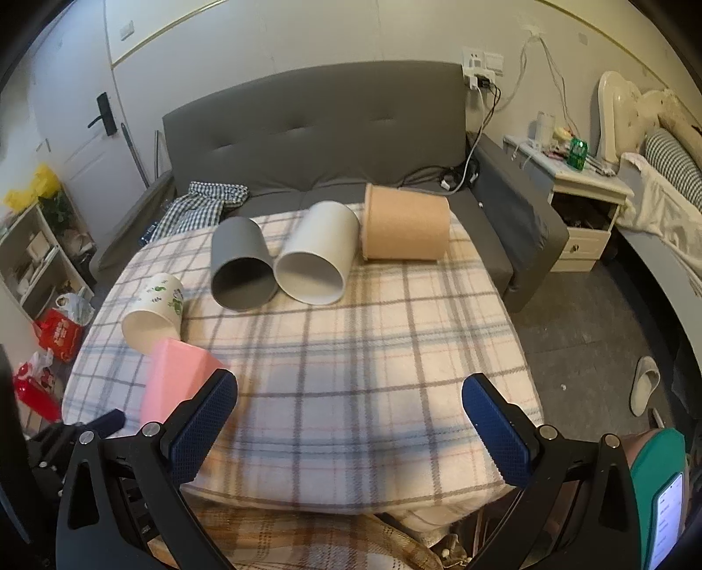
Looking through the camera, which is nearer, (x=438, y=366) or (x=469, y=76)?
(x=438, y=366)

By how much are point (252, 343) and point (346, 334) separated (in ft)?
0.309

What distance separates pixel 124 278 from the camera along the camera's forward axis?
0.360 m

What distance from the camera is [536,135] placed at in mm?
751

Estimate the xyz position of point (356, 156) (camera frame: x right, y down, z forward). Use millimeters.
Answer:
(18, -475, 841)

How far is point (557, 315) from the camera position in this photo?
783mm

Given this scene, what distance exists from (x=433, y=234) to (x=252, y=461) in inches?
10.44

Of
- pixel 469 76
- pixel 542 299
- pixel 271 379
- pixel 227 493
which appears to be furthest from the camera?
pixel 542 299

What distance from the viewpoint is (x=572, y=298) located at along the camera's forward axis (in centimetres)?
82.2

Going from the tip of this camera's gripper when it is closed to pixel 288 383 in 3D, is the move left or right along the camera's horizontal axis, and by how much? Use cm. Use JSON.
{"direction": "left", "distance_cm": 5.5}

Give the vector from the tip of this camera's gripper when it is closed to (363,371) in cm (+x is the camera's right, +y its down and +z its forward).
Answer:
(0.9, 2.8, 9.3)

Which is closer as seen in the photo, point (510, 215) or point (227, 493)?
point (227, 493)

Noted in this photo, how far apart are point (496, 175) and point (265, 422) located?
31.42 inches

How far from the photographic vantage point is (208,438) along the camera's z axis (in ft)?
0.247

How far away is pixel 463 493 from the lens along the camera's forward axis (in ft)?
0.466

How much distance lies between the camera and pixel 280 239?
14.39 inches

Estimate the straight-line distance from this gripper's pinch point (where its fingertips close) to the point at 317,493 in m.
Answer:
0.111

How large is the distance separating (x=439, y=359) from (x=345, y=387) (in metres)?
0.084

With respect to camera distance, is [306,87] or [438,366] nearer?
[438,366]

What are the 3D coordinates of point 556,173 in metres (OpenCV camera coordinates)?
(0.635, -0.376, 0.591)

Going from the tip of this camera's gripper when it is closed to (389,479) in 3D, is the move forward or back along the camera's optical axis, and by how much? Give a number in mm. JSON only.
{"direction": "forward", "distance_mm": 29}

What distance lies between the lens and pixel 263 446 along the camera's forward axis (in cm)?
18.1

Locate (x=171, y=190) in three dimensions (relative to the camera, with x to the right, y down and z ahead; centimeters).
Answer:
(-77.5, -45.1, 91.6)

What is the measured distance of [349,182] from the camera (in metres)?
0.902

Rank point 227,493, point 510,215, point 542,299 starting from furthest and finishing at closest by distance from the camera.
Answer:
point 542,299, point 510,215, point 227,493

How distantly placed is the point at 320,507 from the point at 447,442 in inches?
4.13

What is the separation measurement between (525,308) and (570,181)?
0.477 m
